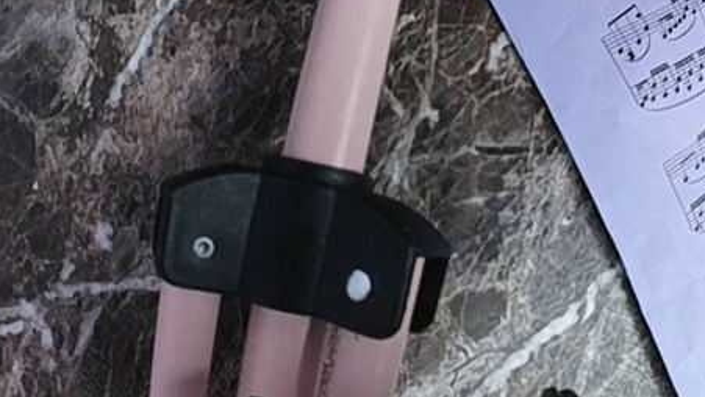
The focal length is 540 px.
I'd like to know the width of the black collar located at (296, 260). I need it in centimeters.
Probably around 3.0 centimeters.

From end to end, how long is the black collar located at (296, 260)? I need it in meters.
It's about 0.059 meters long.

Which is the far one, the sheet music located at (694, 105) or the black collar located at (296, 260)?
That would be the sheet music.

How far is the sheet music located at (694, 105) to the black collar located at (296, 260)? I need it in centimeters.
~14.0 centimeters

